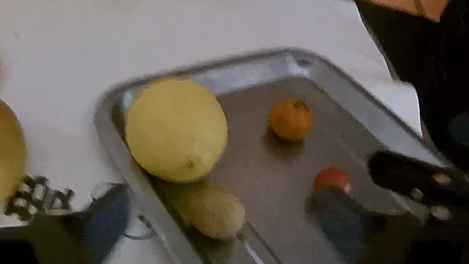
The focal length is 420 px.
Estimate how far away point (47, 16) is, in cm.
35.1
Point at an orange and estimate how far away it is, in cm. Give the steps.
Pixel: (291, 115)
Opposite edges: (271, 109), (310, 128)
Apparent size = sqrt((310 - 271)**2 + (128 - 109)**2) = 43 px
Real size ~ 2.9 cm
Depth = focal length * real size / apparent size = 420 * 2.9 / 43 = 28.3 cm
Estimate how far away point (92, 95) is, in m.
0.284
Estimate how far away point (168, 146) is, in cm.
21.1
